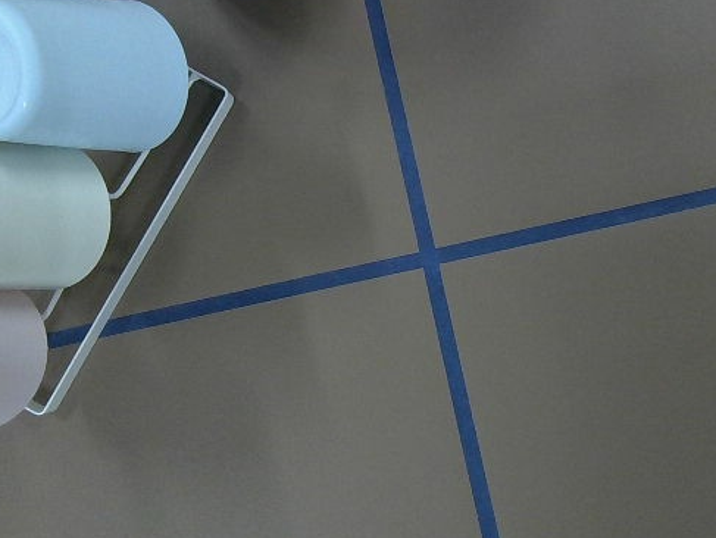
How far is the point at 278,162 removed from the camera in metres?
0.43

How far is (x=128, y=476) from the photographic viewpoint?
1.410 ft

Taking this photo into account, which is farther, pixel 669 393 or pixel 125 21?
pixel 669 393

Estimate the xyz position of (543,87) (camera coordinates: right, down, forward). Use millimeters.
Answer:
(115, -113, 415)

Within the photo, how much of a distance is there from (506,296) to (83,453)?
0.28m

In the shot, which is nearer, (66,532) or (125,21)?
(125,21)

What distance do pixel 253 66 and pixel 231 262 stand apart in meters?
0.12

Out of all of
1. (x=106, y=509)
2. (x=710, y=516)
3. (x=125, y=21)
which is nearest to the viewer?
(x=125, y=21)

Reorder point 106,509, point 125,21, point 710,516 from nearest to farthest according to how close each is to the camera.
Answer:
point 125,21, point 710,516, point 106,509

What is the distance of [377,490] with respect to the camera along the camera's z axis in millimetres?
414

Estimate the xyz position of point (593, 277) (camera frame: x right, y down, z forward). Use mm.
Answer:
(142, 5, 406)

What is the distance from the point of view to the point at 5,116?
28.7 cm

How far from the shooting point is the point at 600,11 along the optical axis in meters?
0.41

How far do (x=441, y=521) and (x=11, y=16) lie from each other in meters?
0.34

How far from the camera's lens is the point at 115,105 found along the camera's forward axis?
0.31 metres

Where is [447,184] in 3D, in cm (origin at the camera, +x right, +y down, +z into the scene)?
(5.5, -5.2, 41.8)

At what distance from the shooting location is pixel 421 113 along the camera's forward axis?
16.61 inches

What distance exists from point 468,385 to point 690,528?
0.15 m

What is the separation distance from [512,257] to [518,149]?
6.8 cm

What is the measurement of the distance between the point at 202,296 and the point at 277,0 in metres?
0.19

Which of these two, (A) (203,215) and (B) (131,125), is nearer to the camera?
(B) (131,125)

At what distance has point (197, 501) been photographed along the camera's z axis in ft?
1.39

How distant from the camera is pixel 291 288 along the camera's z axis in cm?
42.5
